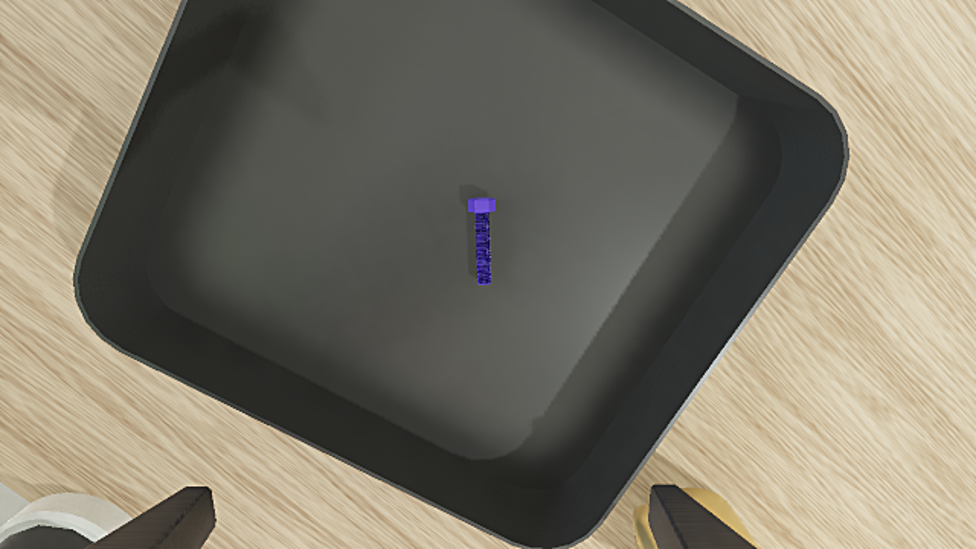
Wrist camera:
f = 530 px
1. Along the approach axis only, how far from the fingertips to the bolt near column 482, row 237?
Approx. 164 millimetres.
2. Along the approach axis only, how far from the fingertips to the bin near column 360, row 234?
Approx. 172 millimetres.
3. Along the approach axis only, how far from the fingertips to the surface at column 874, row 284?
Approx. 177 millimetres.
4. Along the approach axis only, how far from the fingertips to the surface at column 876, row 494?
Approx. 174 millimetres.
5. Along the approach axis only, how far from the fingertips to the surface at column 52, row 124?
Approx. 176 millimetres.
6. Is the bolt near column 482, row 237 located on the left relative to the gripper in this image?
Nope.
